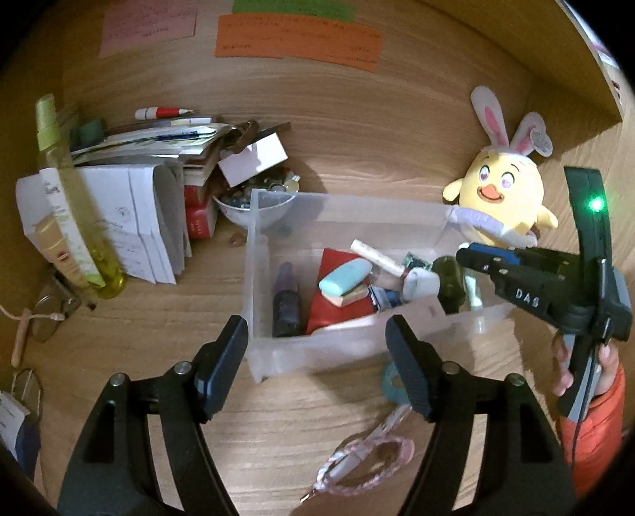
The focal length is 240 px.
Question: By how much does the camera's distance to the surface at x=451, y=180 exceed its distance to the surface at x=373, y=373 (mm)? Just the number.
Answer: 198

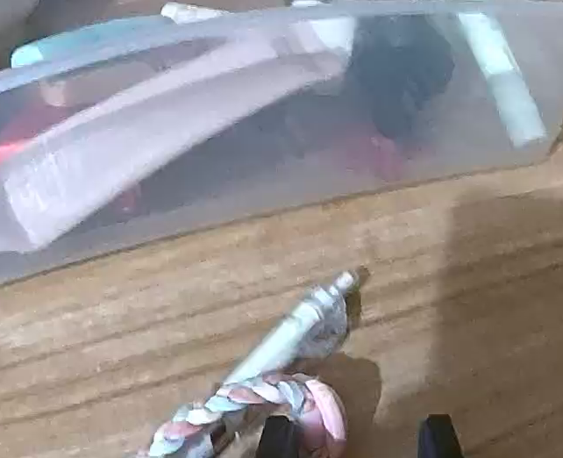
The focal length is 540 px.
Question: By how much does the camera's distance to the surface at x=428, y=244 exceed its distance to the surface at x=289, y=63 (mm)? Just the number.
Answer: 35

